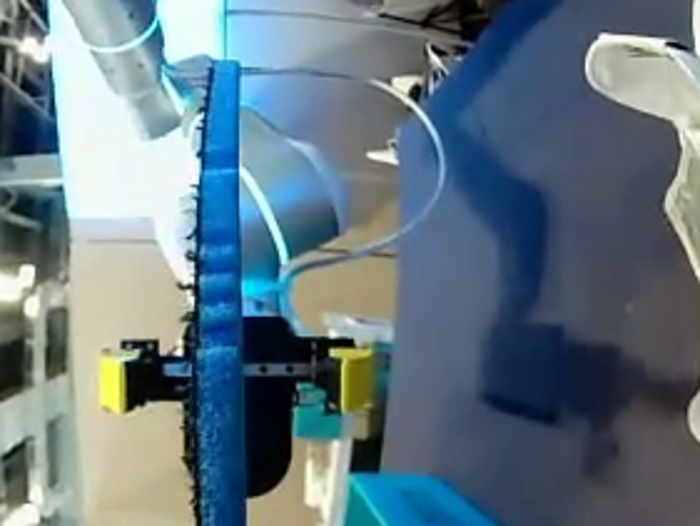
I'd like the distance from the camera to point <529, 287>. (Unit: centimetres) 57.7
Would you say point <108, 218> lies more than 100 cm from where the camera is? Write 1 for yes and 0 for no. 1
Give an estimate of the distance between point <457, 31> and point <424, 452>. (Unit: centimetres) 191.7
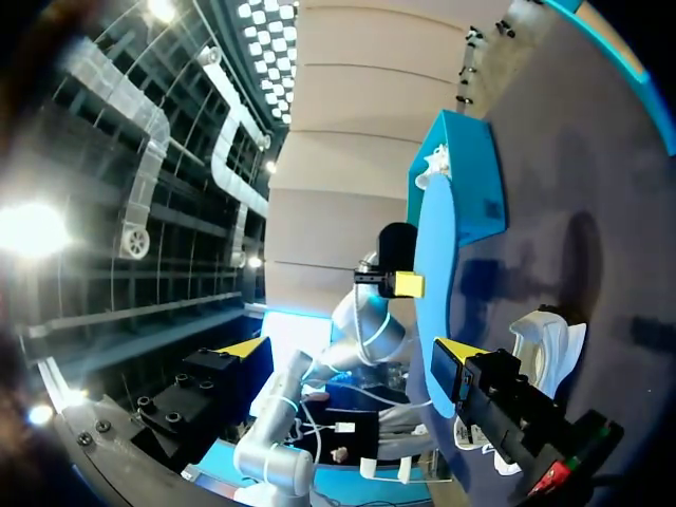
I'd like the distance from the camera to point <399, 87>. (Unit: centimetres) 175.9
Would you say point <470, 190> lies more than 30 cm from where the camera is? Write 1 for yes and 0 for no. 1
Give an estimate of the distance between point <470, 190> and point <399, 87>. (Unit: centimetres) 215.4
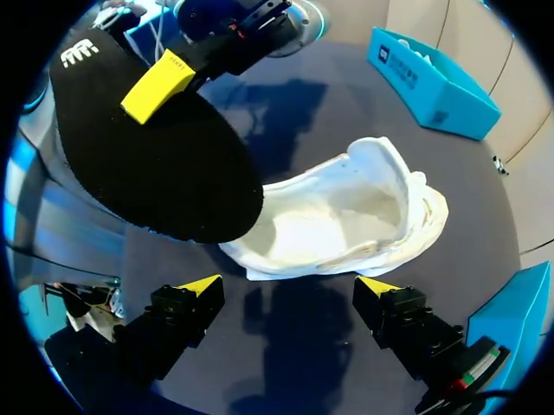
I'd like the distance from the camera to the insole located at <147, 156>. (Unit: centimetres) 6.8
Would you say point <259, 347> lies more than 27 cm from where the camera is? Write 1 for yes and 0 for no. 0
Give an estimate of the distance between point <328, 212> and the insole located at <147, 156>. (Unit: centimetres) 17.2
